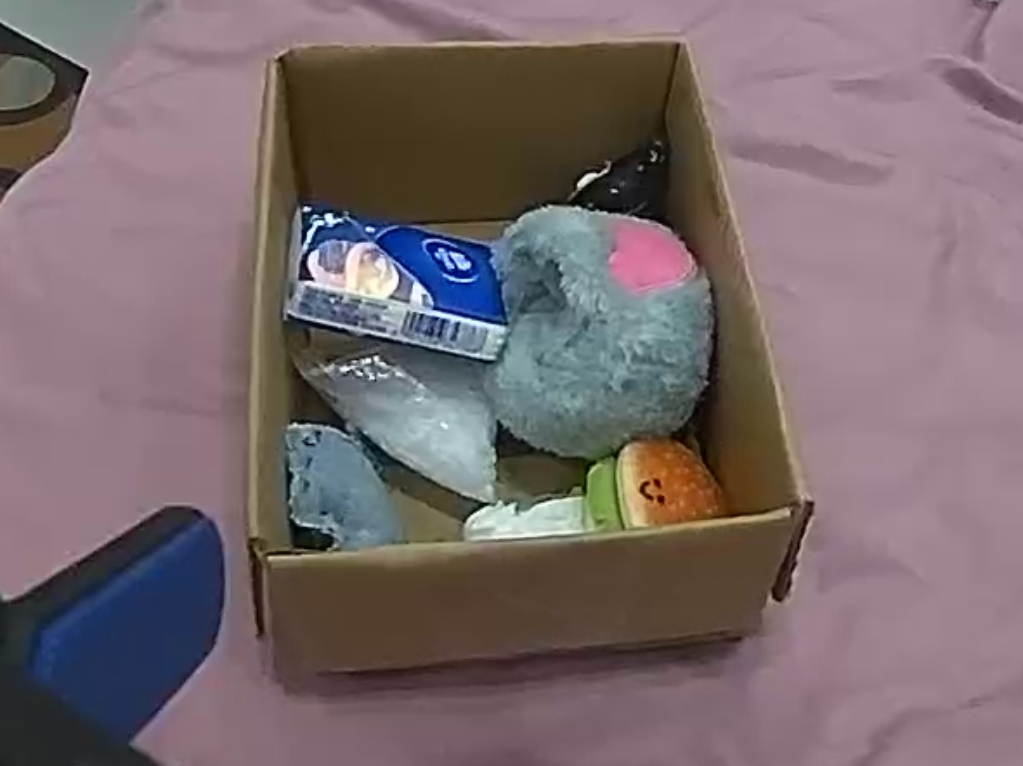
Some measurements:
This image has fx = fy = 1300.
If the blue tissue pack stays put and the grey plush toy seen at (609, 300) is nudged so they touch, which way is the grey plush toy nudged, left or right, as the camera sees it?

Left.

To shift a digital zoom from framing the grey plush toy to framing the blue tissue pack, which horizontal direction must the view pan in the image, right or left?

Left.

